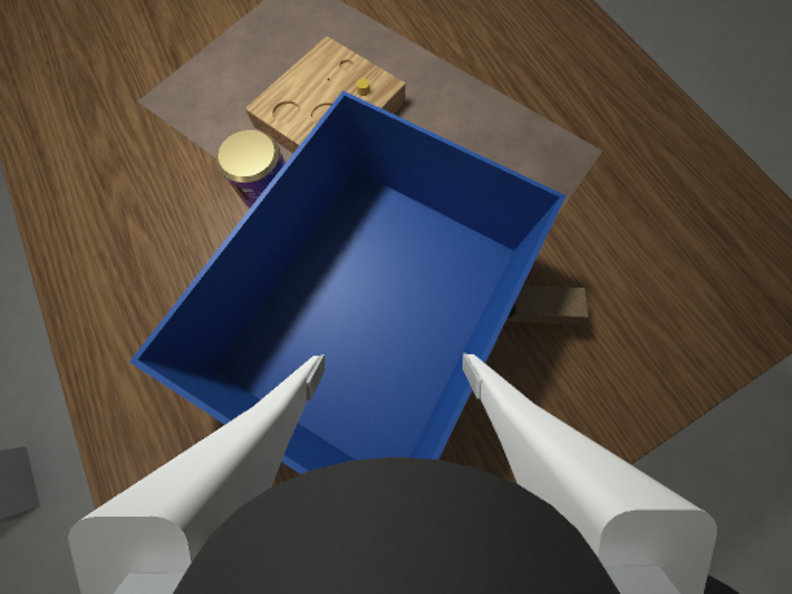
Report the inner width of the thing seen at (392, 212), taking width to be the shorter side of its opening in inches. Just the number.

9.8

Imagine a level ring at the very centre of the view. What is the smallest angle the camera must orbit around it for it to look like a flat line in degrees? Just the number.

74

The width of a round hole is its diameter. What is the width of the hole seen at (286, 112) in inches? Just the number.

1.5

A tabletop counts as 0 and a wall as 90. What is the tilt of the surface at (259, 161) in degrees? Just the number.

1

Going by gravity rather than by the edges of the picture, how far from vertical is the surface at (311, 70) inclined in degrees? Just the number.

90

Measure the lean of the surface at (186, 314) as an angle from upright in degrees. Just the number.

0

